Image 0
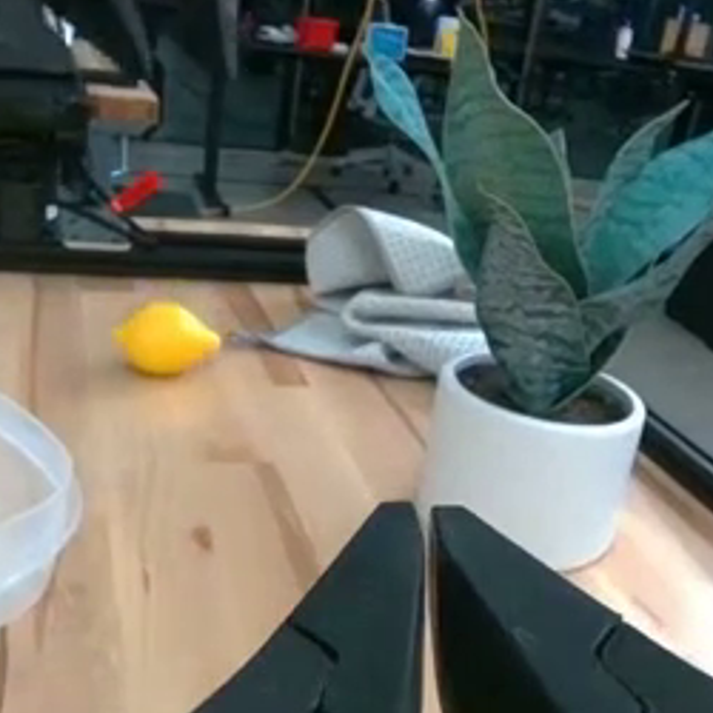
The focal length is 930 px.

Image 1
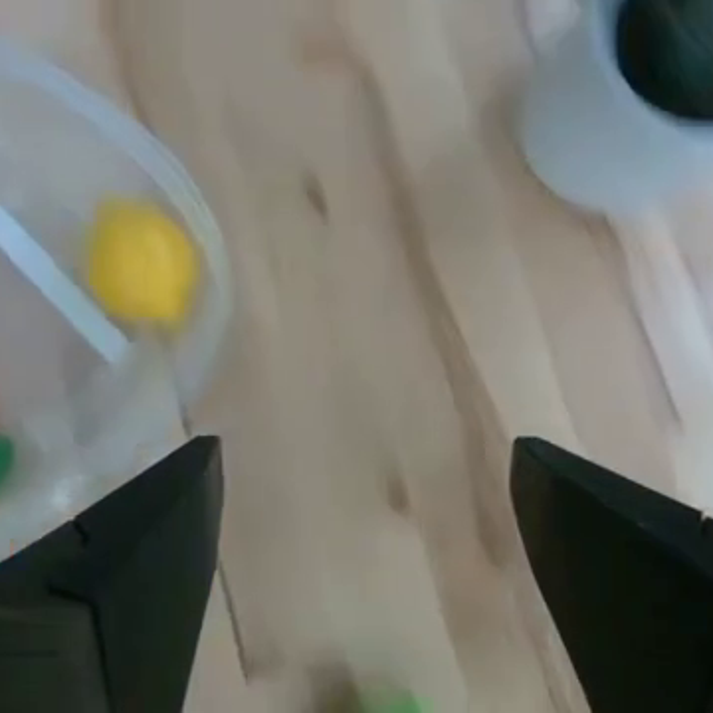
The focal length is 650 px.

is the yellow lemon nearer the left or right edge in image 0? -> left
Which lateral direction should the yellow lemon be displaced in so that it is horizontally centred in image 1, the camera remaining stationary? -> right
